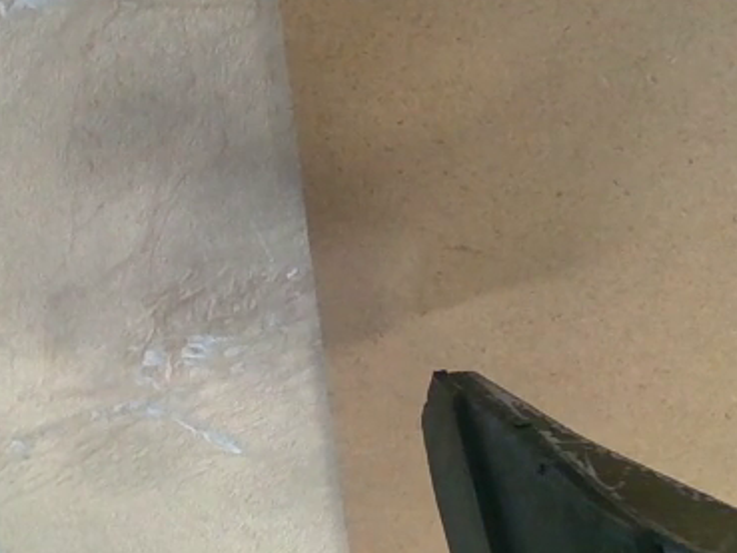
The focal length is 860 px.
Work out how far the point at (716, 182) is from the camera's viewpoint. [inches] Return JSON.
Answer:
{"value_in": 6.3}
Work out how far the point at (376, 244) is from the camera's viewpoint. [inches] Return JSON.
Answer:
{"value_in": 6.5}
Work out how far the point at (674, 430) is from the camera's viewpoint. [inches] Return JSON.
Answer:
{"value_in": 7.5}
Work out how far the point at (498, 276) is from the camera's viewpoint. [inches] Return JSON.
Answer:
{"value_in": 6.7}
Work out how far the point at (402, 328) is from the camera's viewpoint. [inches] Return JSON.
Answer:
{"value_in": 7.0}
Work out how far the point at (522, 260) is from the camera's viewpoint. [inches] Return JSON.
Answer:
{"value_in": 6.6}
